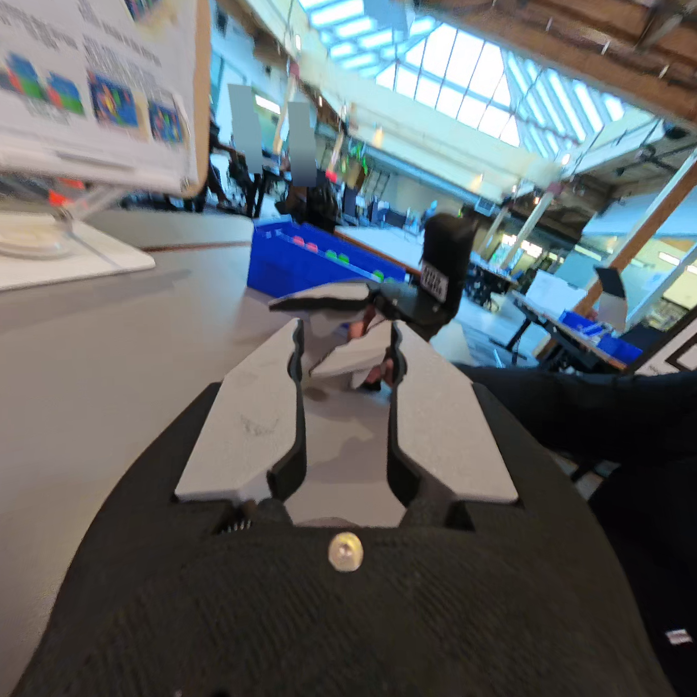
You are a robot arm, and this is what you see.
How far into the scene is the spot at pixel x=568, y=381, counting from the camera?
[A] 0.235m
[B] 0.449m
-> [B]
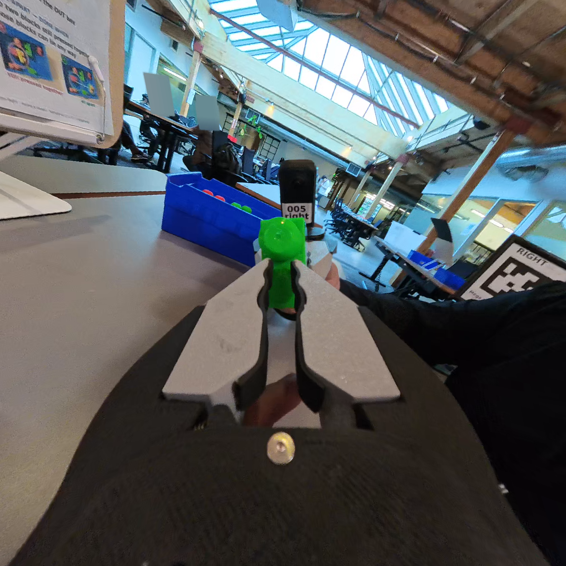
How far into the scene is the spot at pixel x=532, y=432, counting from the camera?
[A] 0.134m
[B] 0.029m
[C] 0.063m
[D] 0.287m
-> [D]
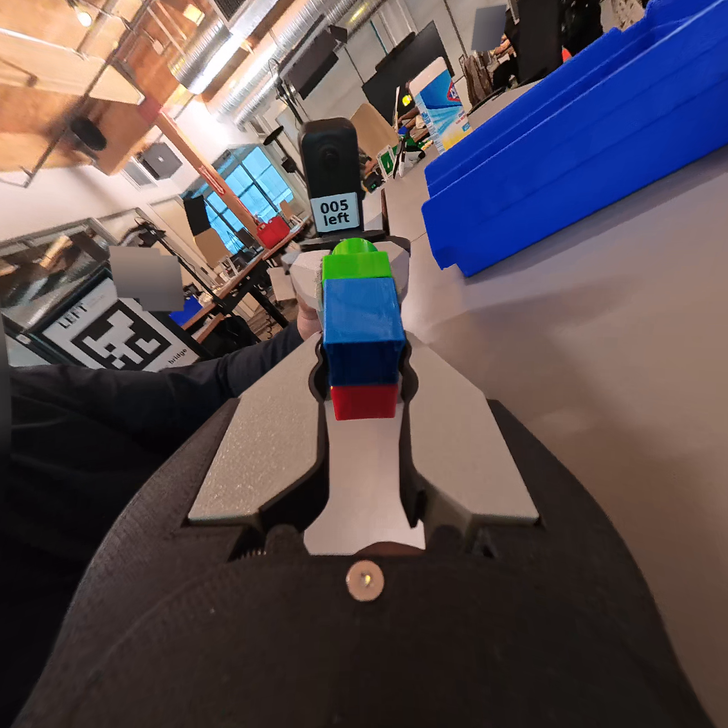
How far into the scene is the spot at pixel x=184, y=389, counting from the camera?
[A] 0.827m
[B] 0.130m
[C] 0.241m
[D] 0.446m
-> [D]
